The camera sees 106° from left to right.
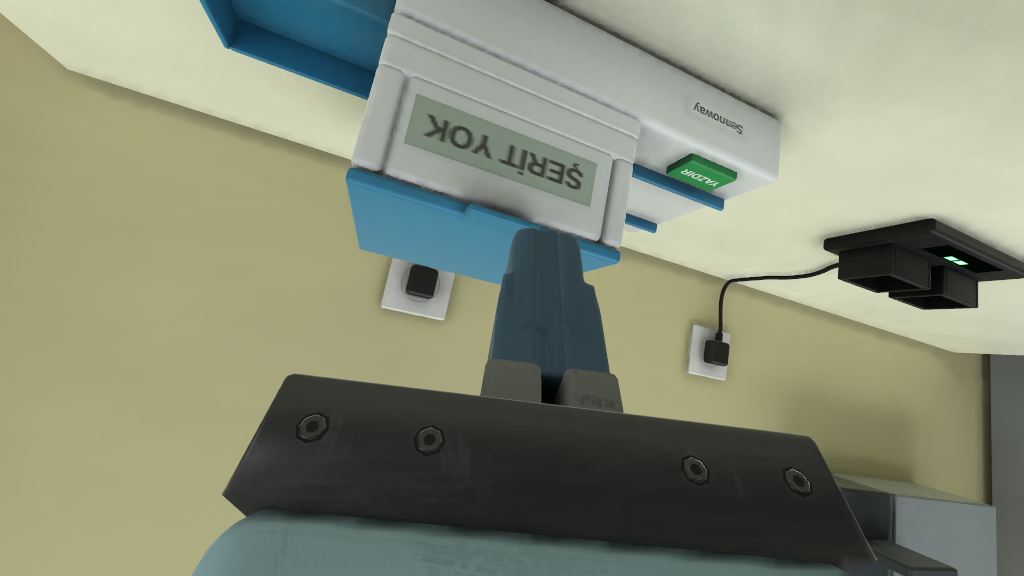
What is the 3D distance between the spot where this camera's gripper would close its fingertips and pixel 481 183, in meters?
0.079

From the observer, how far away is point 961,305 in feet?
1.455

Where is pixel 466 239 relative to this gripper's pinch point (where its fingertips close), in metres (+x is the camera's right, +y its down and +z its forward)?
(-0.035, -0.024, 0.093)

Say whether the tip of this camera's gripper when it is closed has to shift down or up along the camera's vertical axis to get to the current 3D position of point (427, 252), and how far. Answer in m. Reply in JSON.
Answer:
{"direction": "up", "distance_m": 0.021}

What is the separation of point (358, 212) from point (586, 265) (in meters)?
0.133

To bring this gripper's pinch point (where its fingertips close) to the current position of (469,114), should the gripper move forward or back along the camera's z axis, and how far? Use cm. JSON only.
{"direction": "forward", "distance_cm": 6.0}

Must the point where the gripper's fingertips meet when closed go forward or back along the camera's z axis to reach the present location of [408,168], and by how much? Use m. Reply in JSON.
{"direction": "forward", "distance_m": 0.048}

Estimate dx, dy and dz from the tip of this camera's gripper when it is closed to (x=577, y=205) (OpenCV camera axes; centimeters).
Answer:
(2.7, -4.0, 7.6)

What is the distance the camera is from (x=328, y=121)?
1.319 ft

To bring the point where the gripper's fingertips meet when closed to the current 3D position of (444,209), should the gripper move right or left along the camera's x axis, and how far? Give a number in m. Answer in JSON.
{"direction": "left", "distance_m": 0.040}

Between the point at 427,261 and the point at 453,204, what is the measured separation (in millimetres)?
135

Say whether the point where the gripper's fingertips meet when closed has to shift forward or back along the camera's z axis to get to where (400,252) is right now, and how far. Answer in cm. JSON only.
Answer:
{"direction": "forward", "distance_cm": 16.6}

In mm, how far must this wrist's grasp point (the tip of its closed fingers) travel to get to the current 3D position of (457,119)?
103

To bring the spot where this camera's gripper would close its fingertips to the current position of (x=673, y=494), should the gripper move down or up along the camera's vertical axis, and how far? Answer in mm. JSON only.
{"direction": "down", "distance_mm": 36}

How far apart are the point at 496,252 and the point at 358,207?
8.3 cm

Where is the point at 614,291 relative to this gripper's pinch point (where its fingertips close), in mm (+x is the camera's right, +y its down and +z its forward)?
(157, 10, 490)

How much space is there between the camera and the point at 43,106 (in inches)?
16.04

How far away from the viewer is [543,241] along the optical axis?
0.113 meters

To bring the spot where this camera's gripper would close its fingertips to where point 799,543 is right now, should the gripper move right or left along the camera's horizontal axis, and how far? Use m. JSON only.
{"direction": "right", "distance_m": 0.034}

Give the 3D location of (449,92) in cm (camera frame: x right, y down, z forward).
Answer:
(-3.1, -9.6, 18.9)
